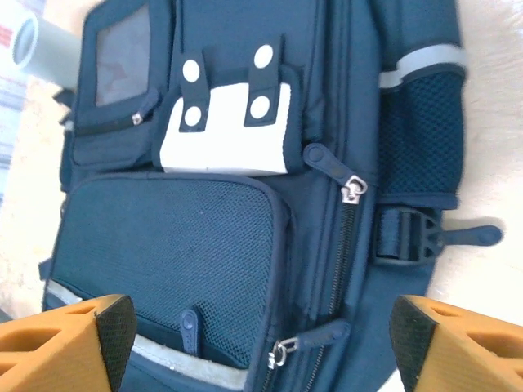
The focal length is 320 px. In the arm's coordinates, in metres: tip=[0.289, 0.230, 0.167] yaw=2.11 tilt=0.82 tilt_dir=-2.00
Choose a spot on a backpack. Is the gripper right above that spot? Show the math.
Backpack: at (262, 167)
Spot straight below the gripper: (350, 291)
Gap right in the picture ≈ -0.040 m
Gap up in the picture ≈ 0.067 m
Picture right, in the arm's axes = (cos(yaw), sin(yaw)) = (cos(2.11), sin(2.11)) = (-0.513, 0.858)
Picture up, in the arm's axes = (-sin(yaw), cos(yaw)) = (-0.858, -0.513)
Move = gap right × picture right + gap up × picture up = -0.040 × (-0.513, 0.858) + 0.067 × (-0.858, -0.513) = (-0.037, -0.069) m
Goal = tip + move = (0.289, 0.230) + (-0.037, -0.069) = (0.252, 0.161) m
Length of the move = √((-0.037)² + (-0.069)²) = 0.078 m
Lined up (within 0.02 m)? 0.078 ≥ 0.02, so no
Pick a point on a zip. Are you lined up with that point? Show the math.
Zip: at (135, 118)
Spot straight below the gripper: (350, 291)
Gap right in the picture ≈ -0.157 m
Gap up in the picture ≈ 0.125 m
Picture right, in the arm's axes = (cos(yaw), sin(yaw)) = (cos(2.11), sin(2.11)) = (-0.513, 0.858)
Picture up, in the arm's axes = (-sin(yaw), cos(yaw)) = (-0.858, -0.513)
Move = gap right × picture right + gap up × picture up = -0.157 × (-0.513, 0.858) + 0.125 × (-0.858, -0.513) = (-0.027, -0.199) m
Goal = tip + move = (0.289, 0.230) + (-0.027, -0.199) = (0.262, 0.031) m
Length of the move = √((-0.027)² + (-0.199)²) = 0.201 m
Lined up (within 0.02 m)? 0.201 ≥ 0.02, so no
